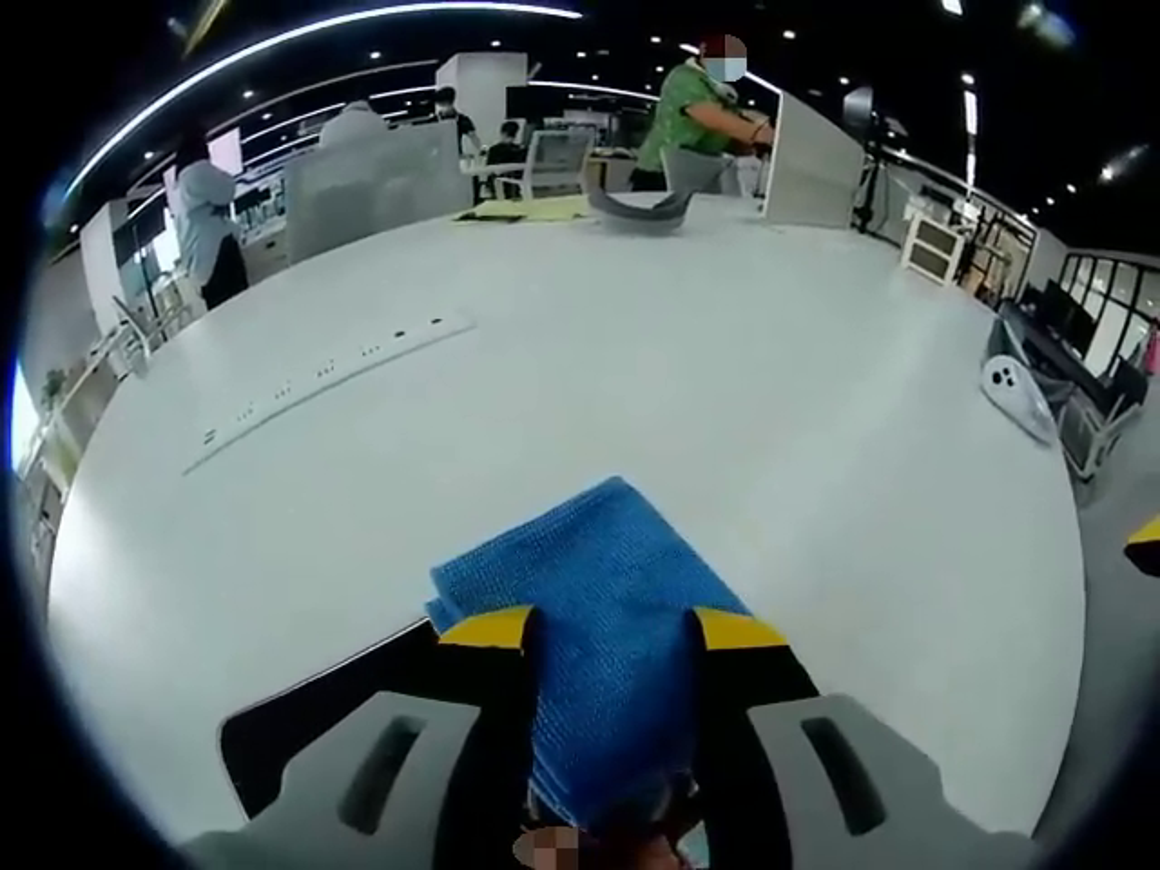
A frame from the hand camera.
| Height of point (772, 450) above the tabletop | 0.0 cm |
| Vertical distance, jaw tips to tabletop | 2.1 cm |
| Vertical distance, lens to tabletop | 14.4 cm |
